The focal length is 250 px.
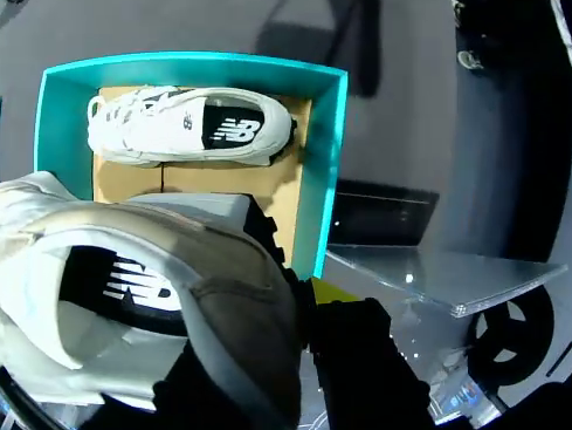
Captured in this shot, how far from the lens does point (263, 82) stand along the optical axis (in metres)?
0.255

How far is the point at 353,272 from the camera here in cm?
42.2

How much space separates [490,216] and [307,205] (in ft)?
5.762

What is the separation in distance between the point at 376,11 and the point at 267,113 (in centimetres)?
30.7

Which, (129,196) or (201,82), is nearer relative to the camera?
(201,82)

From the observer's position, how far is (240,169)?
0.345 m

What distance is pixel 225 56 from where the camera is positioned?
18.1cm

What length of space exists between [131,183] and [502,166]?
1.991m

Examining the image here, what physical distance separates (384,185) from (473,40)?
157.1 centimetres

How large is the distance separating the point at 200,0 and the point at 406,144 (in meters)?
0.416

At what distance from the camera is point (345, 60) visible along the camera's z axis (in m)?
0.315

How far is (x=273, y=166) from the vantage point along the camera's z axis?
348 mm

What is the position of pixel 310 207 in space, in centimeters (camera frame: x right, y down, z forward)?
(2.9, -0.8, 28.9)

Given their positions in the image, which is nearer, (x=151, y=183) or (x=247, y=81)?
(x=247, y=81)

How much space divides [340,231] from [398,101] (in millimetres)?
234

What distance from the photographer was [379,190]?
0.382 m

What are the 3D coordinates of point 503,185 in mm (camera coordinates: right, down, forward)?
(1566, -159, 1268)

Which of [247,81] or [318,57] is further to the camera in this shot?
[318,57]

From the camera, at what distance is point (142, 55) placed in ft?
0.559

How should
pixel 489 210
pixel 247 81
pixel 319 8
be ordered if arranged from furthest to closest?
pixel 489 210 → pixel 319 8 → pixel 247 81

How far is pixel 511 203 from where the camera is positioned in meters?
1.322

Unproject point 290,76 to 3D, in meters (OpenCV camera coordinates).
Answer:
(0.003, -0.137, 0.220)

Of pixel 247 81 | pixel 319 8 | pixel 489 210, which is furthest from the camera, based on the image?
pixel 489 210
